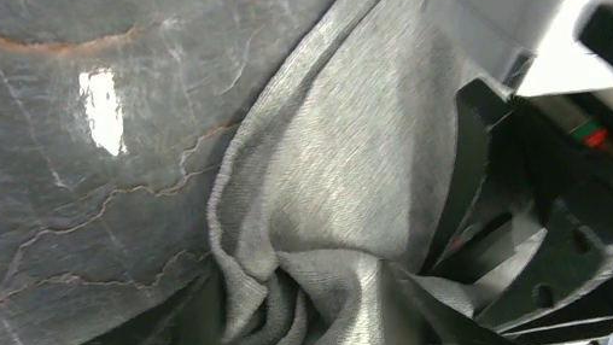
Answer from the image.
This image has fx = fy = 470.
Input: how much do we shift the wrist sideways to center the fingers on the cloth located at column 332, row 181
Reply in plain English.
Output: For the fingers to line up with the cloth located at column 332, row 181, the hand should shift 1.2 cm to the right.
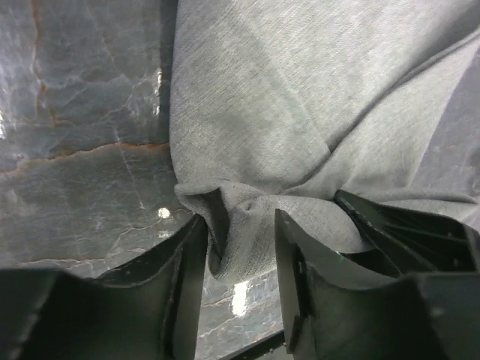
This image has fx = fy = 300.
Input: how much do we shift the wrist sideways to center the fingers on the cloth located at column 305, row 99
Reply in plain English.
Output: For the fingers to line up with the cloth, the hand should shift 3.8 cm to the right.
